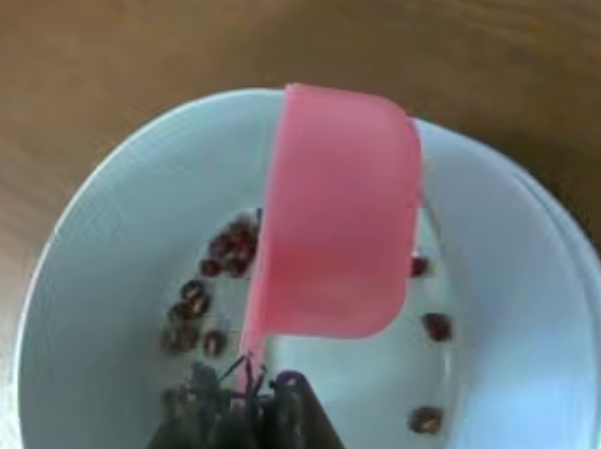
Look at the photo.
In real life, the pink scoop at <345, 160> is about 3.9 cm long.
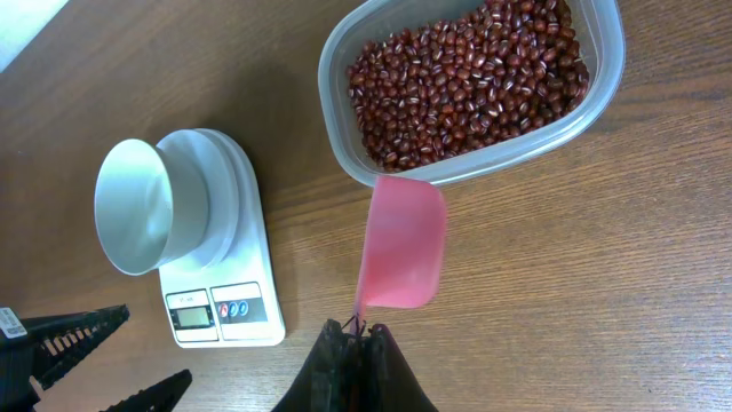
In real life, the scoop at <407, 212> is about 3.9 cm long.
